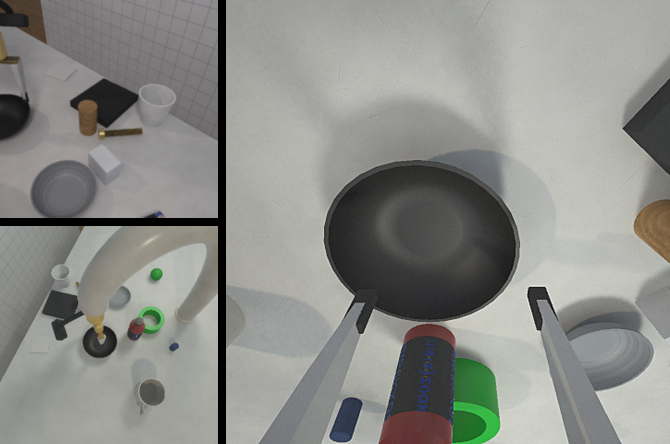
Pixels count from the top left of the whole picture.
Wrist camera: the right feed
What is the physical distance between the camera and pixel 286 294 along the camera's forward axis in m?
0.264

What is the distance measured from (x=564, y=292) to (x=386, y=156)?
21.2 centimetres

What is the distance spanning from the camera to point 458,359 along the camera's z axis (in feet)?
0.979

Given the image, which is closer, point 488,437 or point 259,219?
point 259,219

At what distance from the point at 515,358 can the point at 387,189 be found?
0.253 m

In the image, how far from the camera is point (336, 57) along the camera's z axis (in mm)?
163

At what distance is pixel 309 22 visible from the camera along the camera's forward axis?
15.6 centimetres

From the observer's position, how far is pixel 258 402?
0.363 m

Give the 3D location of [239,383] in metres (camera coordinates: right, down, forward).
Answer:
(-0.260, 0.204, 0.342)

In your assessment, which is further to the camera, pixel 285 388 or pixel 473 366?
pixel 285 388

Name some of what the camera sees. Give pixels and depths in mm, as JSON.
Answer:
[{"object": "bottle", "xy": [422, 390], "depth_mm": 215}, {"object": "bowl", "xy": [422, 240], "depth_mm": 219}]

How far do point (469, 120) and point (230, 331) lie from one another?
0.994 ft

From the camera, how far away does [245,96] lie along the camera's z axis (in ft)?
0.586

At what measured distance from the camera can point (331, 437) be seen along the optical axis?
321mm

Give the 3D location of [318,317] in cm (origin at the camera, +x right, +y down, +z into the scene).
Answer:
(-13.4, 10.0, 27.7)

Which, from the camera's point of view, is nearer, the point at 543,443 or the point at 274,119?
the point at 274,119

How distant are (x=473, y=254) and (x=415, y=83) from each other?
0.454 ft

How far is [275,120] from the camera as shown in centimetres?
18.5
